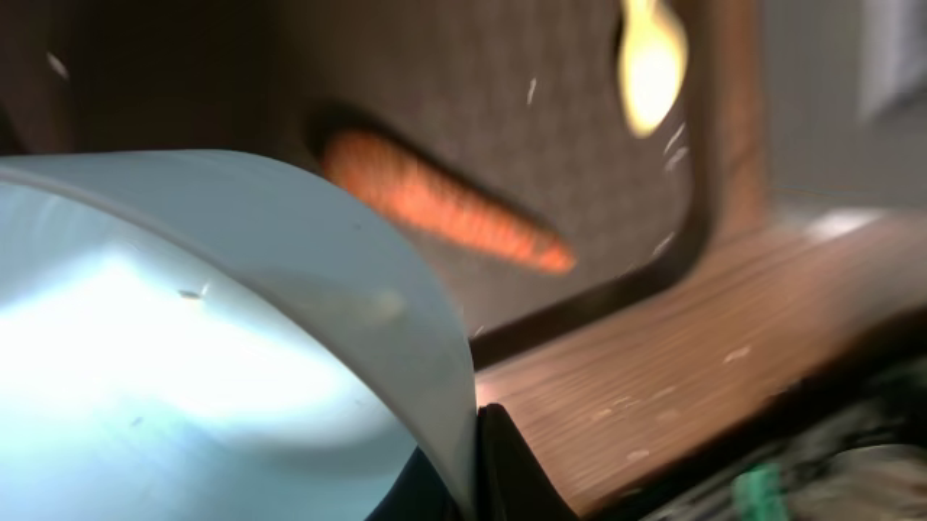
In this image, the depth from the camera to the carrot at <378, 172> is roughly 0.202 m.
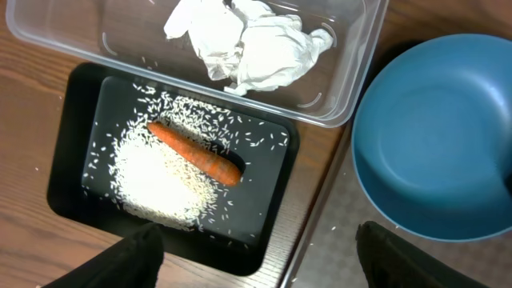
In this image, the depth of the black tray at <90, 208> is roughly 0.341 m.
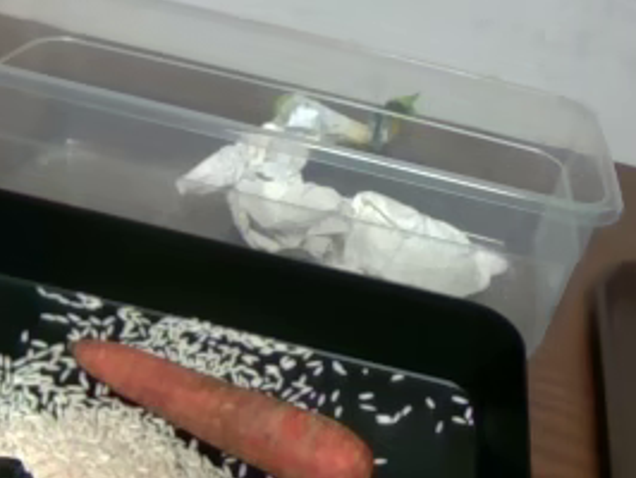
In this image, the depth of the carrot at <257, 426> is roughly 0.284 m.
